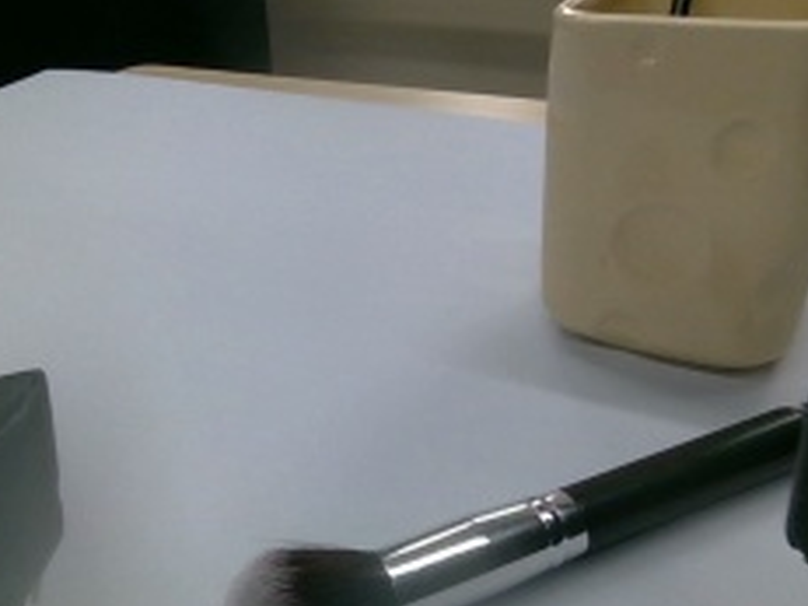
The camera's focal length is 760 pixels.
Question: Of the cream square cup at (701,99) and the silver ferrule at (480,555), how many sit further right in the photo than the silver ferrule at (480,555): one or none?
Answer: one

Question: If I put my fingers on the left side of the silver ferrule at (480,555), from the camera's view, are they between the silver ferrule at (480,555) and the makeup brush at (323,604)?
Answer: yes

